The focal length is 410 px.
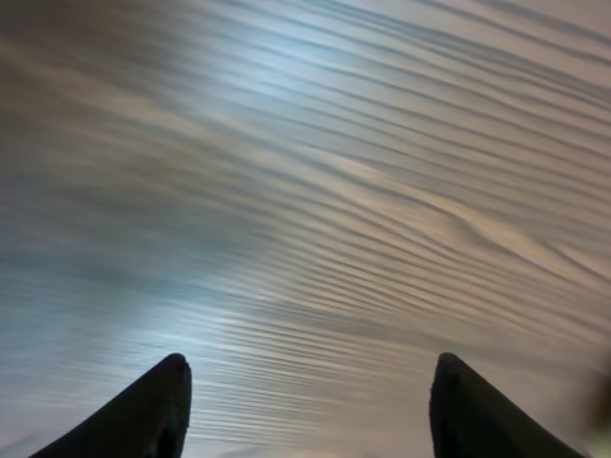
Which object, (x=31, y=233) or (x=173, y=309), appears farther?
(x=173, y=309)

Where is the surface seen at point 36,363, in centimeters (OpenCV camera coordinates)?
(-11.4, 5.7, 17.2)

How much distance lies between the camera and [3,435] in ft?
0.593

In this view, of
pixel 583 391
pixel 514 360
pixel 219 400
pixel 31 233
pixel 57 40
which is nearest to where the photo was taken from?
pixel 57 40

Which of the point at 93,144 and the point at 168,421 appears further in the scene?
the point at 93,144

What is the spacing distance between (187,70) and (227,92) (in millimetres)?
15

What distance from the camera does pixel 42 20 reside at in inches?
5.06

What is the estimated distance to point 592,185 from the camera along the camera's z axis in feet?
0.726

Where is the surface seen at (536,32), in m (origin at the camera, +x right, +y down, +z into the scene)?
(0.100, -0.085, 0.177)

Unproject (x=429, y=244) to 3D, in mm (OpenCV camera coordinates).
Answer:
(62, 8, 206)

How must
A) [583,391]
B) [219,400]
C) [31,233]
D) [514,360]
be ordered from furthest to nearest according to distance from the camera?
[583,391]
[514,360]
[219,400]
[31,233]

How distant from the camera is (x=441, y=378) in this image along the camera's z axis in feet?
0.265

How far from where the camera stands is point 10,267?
15.5 cm

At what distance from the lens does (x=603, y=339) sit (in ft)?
0.917

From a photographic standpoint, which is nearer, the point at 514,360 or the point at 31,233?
the point at 31,233

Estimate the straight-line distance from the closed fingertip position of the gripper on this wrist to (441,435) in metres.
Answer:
0.032

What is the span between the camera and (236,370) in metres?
0.203

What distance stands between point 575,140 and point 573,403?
0.207 metres

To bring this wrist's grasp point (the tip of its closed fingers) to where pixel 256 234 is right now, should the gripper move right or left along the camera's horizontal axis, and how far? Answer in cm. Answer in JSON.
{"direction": "left", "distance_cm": 2.0}

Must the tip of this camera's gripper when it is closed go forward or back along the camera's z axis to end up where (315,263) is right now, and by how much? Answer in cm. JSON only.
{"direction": "forward", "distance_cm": 9.7}

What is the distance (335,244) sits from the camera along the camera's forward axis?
0.626 feet

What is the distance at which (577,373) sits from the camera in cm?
28.7

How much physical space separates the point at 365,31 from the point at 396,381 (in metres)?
0.184

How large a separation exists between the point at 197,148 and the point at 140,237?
0.140 ft

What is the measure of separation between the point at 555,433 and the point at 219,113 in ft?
1.099

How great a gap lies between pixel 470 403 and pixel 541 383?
0.259m

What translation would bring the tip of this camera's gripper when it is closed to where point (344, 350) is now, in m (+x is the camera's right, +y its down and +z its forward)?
(0.022, 0.030, 0.122)
